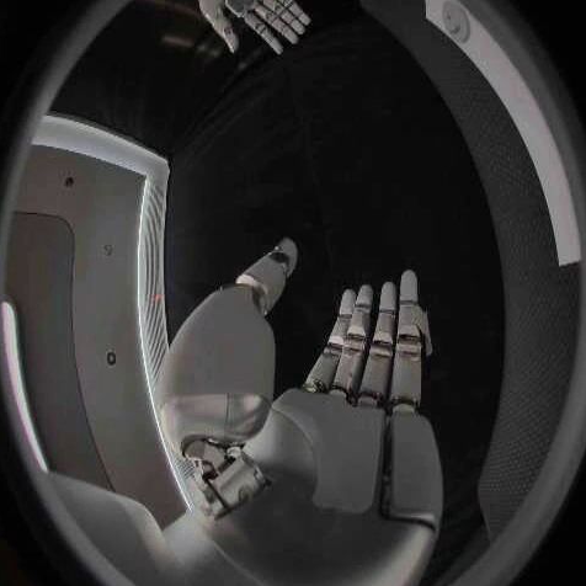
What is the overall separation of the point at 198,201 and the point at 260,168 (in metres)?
0.534

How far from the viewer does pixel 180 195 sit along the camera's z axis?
1113 mm

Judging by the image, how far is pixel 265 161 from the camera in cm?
74.7

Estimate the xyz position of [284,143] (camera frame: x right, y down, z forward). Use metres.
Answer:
(-0.040, -0.582, 0.693)

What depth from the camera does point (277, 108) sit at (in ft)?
2.297

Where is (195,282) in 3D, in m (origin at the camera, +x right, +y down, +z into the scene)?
(-0.652, -0.057, 1.009)

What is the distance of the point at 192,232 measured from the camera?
1.019m

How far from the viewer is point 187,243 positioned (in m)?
1.049

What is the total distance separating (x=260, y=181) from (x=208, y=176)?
1.577ft

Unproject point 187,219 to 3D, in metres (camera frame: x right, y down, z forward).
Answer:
(-0.775, -0.433, 1.052)

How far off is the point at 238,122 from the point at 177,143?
77.6cm

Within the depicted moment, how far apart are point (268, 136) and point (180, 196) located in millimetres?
887

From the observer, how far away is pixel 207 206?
94.7cm

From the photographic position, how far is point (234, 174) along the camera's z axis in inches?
33.15

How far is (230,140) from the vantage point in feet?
2.811

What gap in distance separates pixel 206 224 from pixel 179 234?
377 mm

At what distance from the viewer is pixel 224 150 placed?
881 mm
